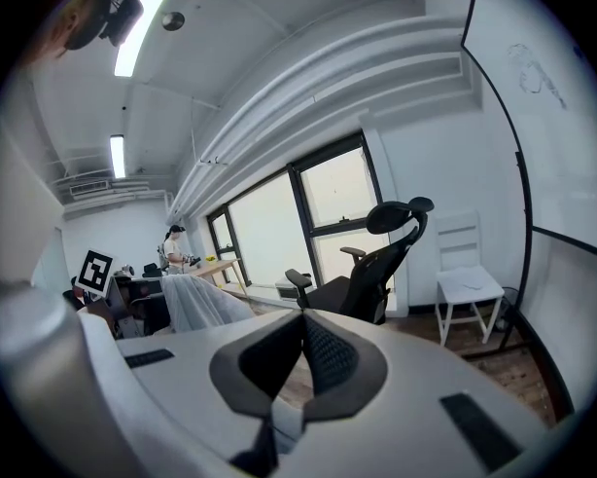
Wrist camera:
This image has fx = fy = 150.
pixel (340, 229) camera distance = 152 centimetres
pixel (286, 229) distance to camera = 196 centimetres
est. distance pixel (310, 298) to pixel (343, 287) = 28 centimetres
